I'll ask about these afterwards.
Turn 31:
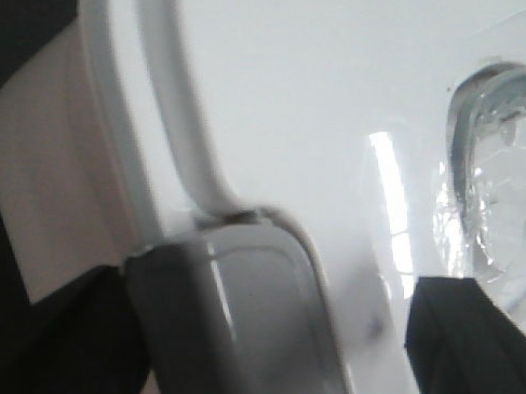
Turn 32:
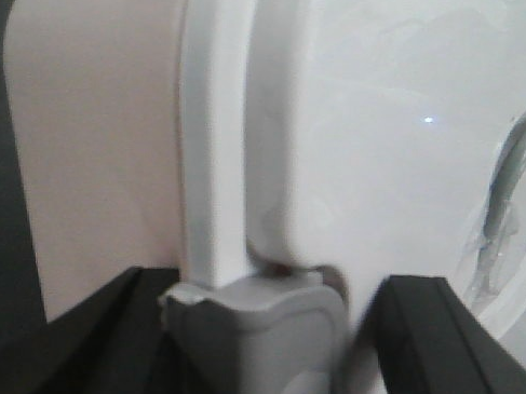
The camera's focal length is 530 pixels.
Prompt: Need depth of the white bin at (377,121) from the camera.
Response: 10.2 centimetres

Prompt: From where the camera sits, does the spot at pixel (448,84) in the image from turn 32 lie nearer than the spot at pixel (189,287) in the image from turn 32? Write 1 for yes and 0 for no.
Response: 0

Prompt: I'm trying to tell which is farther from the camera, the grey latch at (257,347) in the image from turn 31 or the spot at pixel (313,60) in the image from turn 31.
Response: the spot at pixel (313,60) in the image from turn 31

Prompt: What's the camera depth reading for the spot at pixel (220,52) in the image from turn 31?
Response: 10.1 centimetres

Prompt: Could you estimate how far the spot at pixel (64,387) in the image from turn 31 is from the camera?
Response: 8.1 centimetres

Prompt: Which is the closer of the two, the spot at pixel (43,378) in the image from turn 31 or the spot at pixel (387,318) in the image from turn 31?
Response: the spot at pixel (43,378) in the image from turn 31

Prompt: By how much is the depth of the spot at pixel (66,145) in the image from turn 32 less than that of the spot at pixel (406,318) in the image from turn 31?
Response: 3.3 centimetres

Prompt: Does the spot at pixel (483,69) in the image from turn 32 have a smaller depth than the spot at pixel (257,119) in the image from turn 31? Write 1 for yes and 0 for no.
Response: 0

